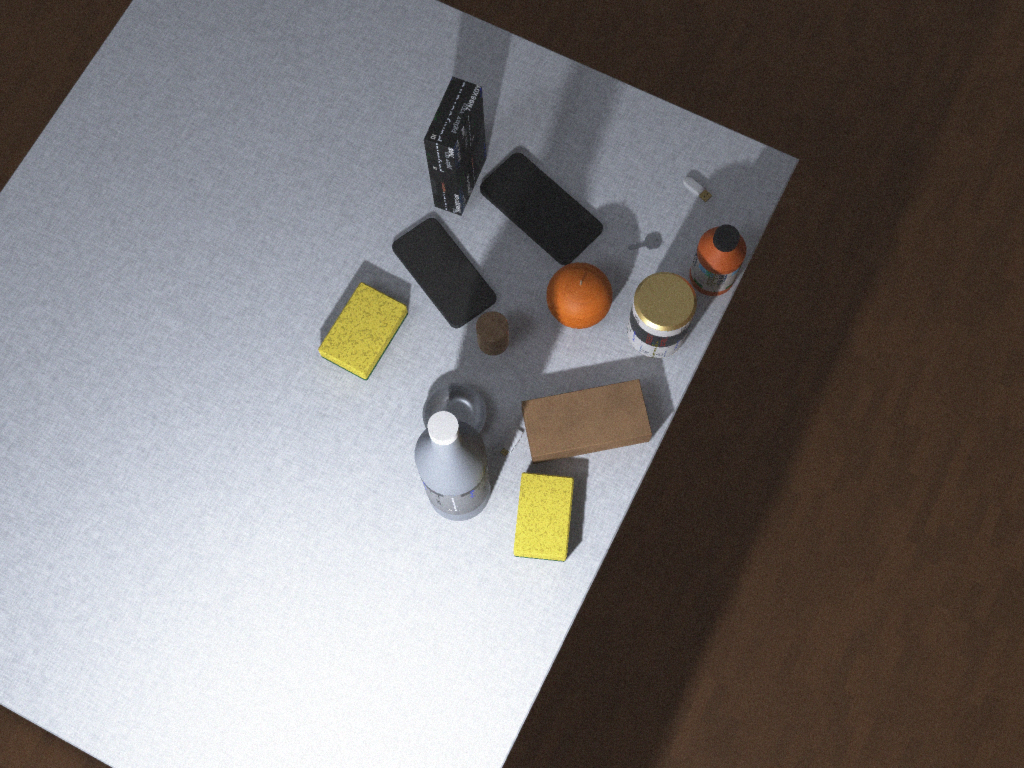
0.76 meters — is the bottle at pixel (x=453, y=467) closer than that to the camera? True or false?

False

depth from camera for the box at pixel (x=586, y=421)
Reply in plain English.

Somewhere near 1.46 meters.

quick check: the surface at (x=479, y=493) or the surface at (x=879, y=523) closer to cam? Reply in plain English.

The surface at (x=479, y=493) is closer to the camera.

What distance separates the key at pixel (x=648, y=243) from the camera? Reply in plain English.

Estimated at 1.57 meters.

